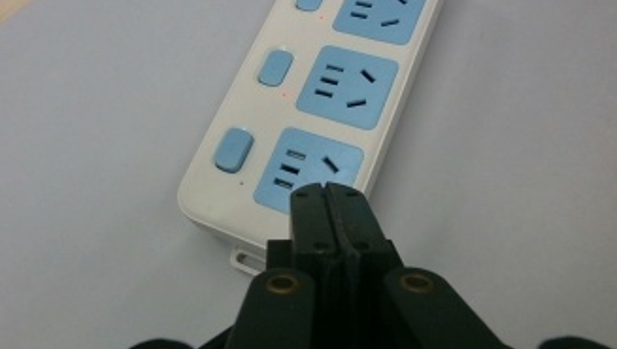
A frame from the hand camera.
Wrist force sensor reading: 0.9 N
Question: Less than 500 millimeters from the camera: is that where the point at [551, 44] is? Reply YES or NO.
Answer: YES

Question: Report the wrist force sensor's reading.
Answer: The wrist force sensor reads 0.9 N.

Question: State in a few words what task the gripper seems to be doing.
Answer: Possibly pressing a power strip switch

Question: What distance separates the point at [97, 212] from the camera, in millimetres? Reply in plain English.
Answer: That's 198 millimeters.

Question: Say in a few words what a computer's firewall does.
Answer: Filters network traffic

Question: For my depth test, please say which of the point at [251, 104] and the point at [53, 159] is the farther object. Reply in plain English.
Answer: That would be the point at [53, 159].

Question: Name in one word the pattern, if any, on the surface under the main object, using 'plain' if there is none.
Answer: Plain

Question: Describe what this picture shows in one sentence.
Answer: A black robotic gripper is positioned over a white power strip with blue sockets and switches, lying on a plain pale surface.

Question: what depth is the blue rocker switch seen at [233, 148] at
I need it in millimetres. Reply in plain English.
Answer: Maybe 165 millimeters.

